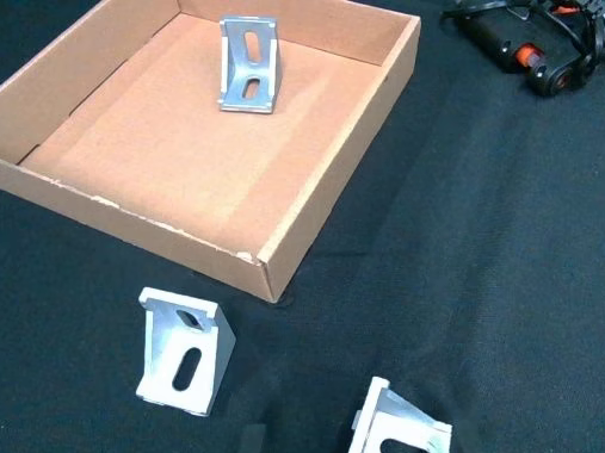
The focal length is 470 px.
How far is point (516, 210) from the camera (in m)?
0.268
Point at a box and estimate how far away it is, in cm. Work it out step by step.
Position in the image: (107, 131)
Endpoints: (57, 40), (356, 165)
Size in the image = √((356 - 57)² + (165 - 40)²) = 324 px
Real size ≈ 20.5 cm
Distance from the camera = focal length · real size / size in the image = 470 · 20.5 / 324 = 29.7 cm
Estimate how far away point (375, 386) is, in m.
0.179
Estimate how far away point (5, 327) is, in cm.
24.0
